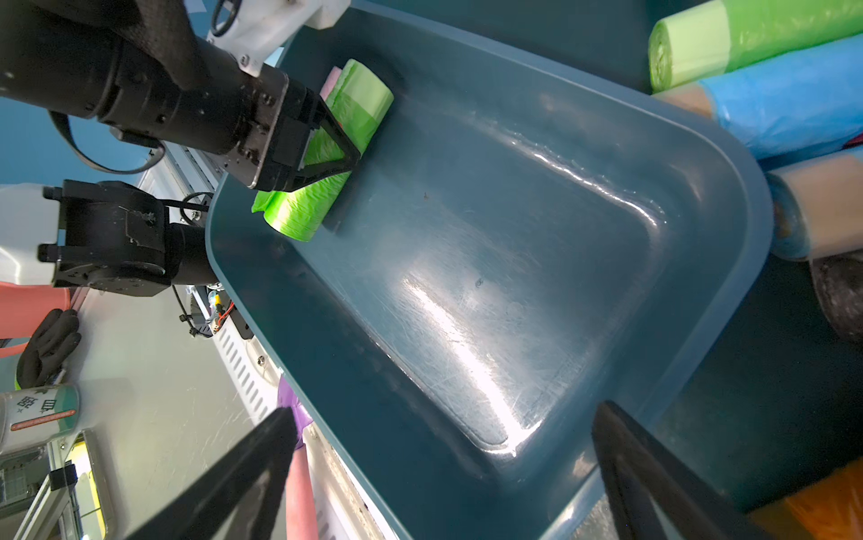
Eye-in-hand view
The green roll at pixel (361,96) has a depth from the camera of 24.9 cm.
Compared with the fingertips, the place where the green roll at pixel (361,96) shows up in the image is higher.
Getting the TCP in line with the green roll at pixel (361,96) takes 6.4 cm to the left and 8.7 cm up.
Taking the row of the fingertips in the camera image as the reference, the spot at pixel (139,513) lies below it.
